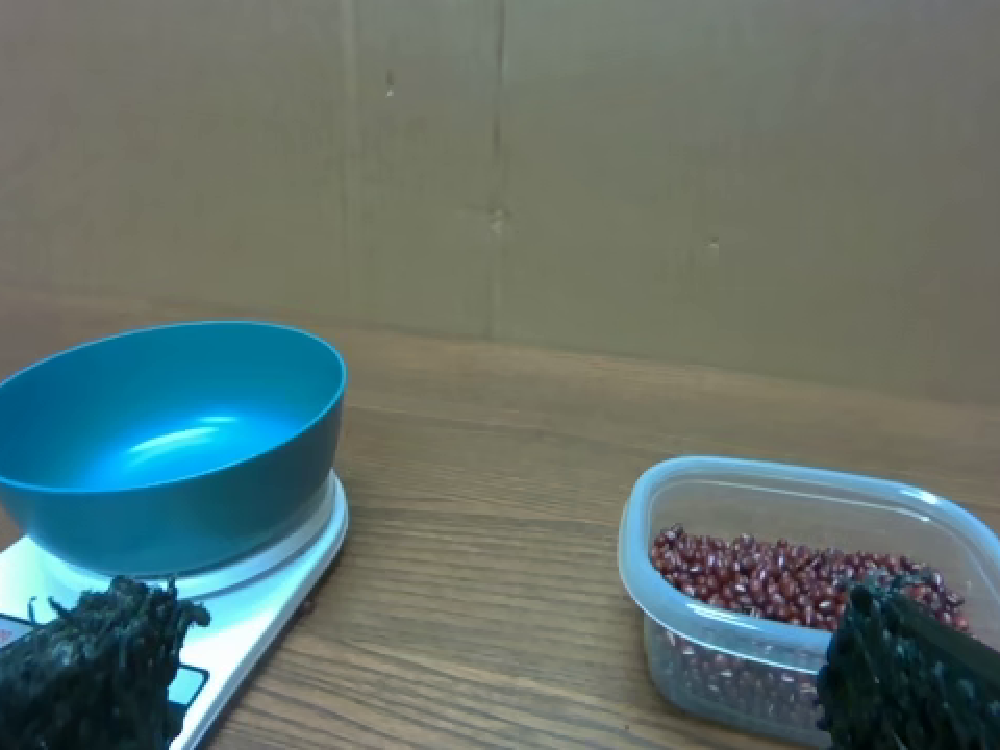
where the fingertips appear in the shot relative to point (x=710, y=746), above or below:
above
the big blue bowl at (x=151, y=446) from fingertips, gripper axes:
left: 21.0 cm, down: 12.9 cm, forward: 26.0 cm
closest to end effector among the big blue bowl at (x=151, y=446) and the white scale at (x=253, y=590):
the white scale
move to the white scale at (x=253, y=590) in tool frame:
left: 12.3 cm, down: 15.3 cm, forward: 17.2 cm
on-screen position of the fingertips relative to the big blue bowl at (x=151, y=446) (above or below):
below
